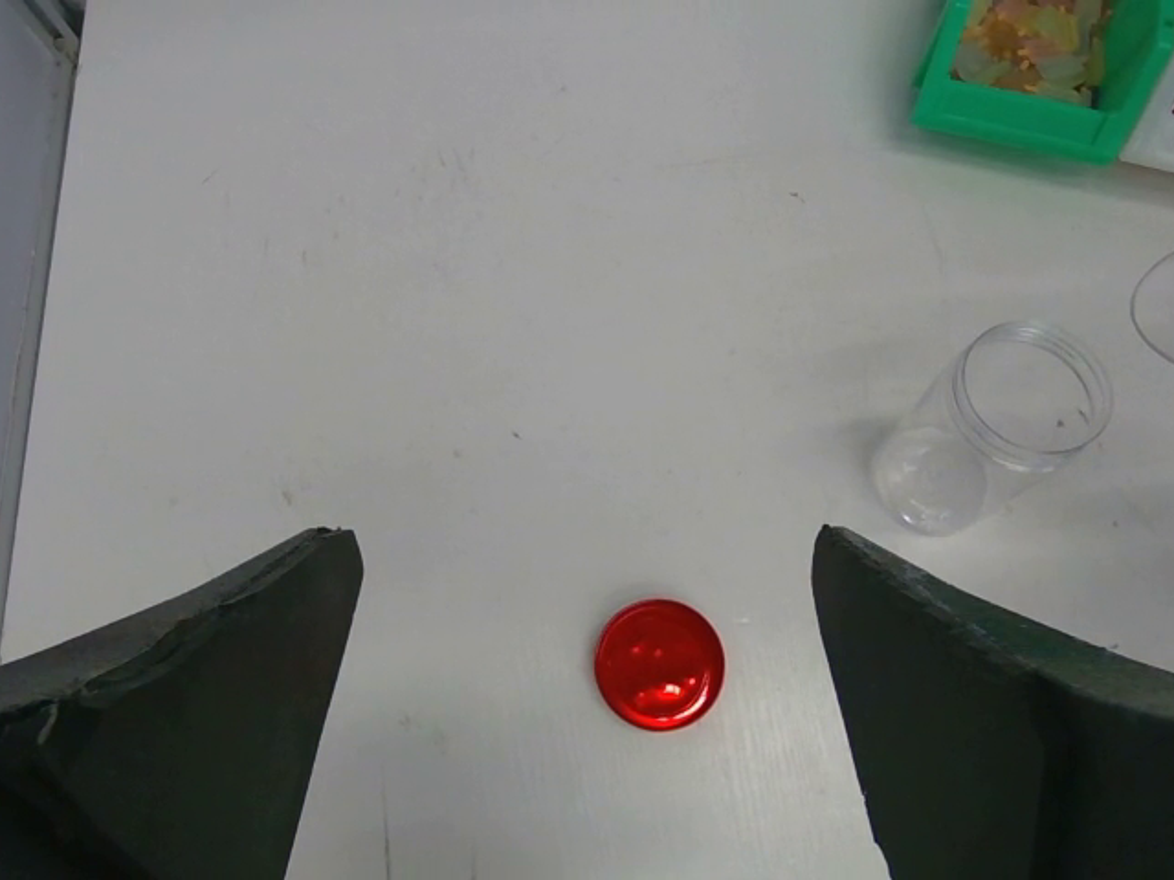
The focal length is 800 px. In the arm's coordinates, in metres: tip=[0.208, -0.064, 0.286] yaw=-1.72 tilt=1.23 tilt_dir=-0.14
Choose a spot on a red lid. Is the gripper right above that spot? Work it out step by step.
Red lid: at (661, 649)
Spot straight below the gripper: (610, 669)
Gap right in the image ≈ 0.026 m
Gap up in the image ≈ 0.009 m
Image right, in the arm's axes = (cos(yaw), sin(yaw)) = (cos(-1.72), sin(-1.72)) = (-0.149, -0.989)
Image up, in the arm's axes = (-sin(yaw), cos(yaw)) = (0.989, -0.149)
Move = gap right × image right + gap up × image up = 0.026 × (-0.149, -0.989) + 0.009 × (0.989, -0.149) = (0.005, -0.027) m
Goal = tip + move = (0.208, -0.064) + (0.005, -0.027) = (0.213, -0.091) m
Length of the move = √(0.005² + (-0.027)²) = 0.027 m
Lined up (within 0.02 m)? 0.027 ≥ 0.02, so no
